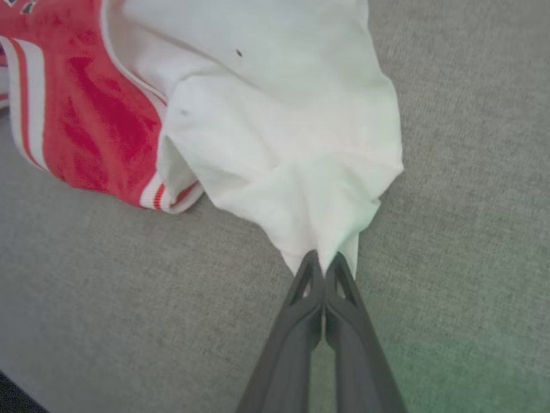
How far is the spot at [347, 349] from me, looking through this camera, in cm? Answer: about 6.4 cm
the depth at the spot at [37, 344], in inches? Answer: about 5.8 in
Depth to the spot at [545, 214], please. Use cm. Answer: about 9.5 cm
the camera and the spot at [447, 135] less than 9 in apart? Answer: yes
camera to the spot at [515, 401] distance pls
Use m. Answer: about 0.082 m
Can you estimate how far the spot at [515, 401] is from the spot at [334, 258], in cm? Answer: about 7.2 cm
